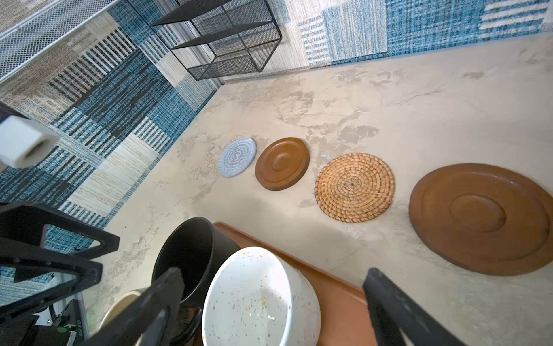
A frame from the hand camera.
Has the spot at (430, 212) got more than 500 mm of space between it and the camera? True or false?
false

Has the spot at (51, 16) got more than 1000 mm of space between it and the camera? True or false?
false

Has the spot at (355, 47) got more than 1000 mm of space between it and the camera? True or false?
false

Has the spot at (406, 277) got more than 100 mm of space between it and the camera? True or false?
true

Has the spot at (45, 112) got more than 1100 mm of space between it and the camera? True or false?
false

Has the spot at (113, 73) got more than 300 mm of space between it and the camera? True or false?
true

